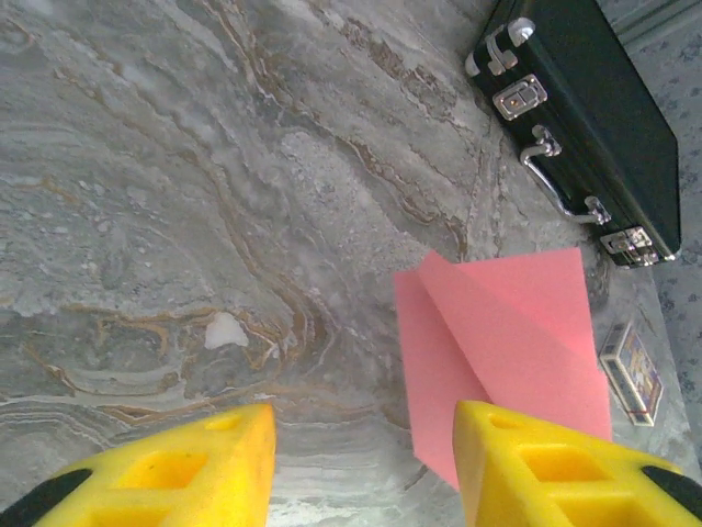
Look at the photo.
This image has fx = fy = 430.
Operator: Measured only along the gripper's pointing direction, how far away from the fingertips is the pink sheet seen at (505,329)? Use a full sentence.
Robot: Along the tool axis, the pink sheet seen at (505,329) sits beyond the tool tip by 102 mm.
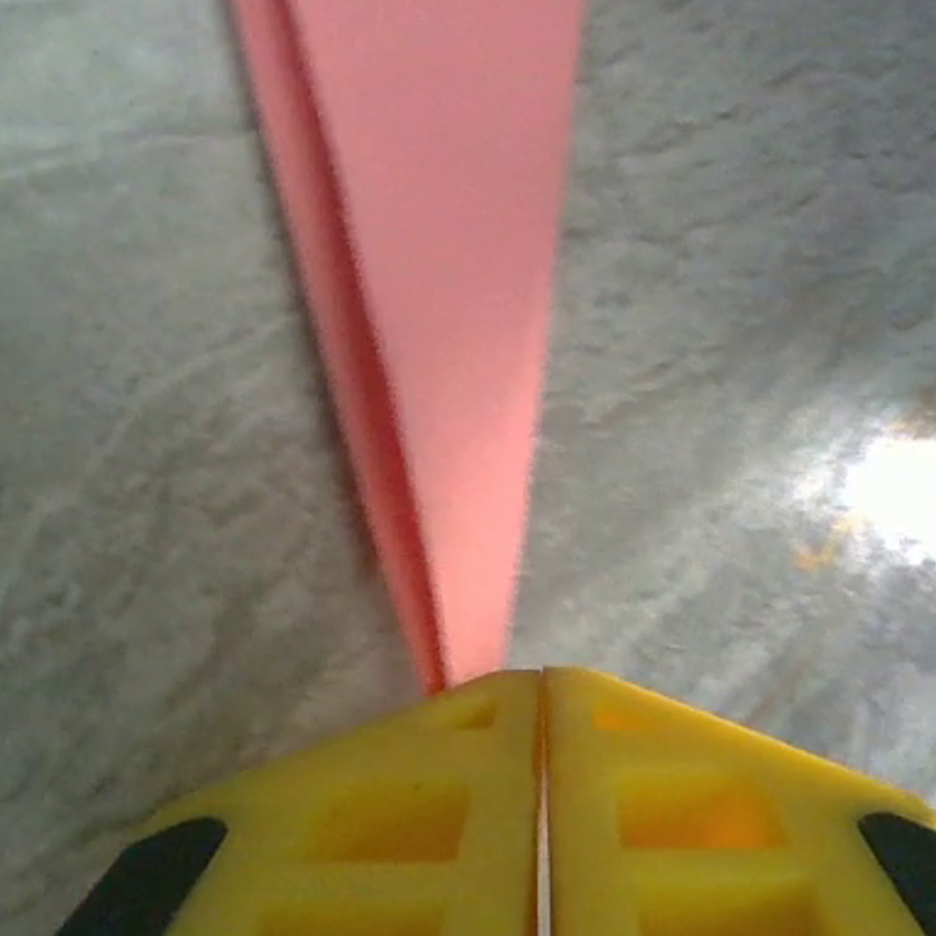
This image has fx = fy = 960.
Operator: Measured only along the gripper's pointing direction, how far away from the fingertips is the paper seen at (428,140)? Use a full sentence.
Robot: Along the tool axis, the paper seen at (428,140) sits beyond the tool tip by 15 mm.
